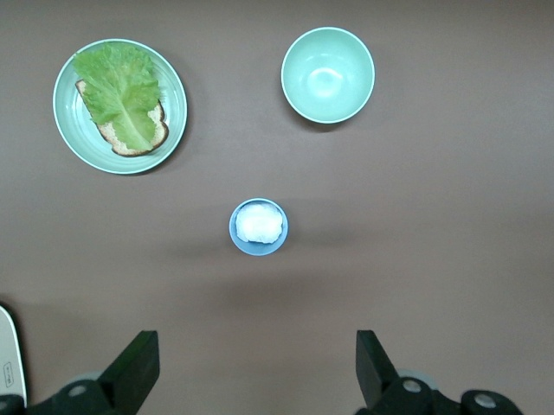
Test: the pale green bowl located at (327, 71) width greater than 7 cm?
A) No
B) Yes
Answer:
B)
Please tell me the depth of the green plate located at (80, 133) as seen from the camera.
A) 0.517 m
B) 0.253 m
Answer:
A)
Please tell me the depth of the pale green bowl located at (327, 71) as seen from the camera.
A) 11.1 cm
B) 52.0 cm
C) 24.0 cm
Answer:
B)
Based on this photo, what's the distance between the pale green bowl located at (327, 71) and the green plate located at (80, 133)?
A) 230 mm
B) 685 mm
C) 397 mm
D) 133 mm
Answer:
C)
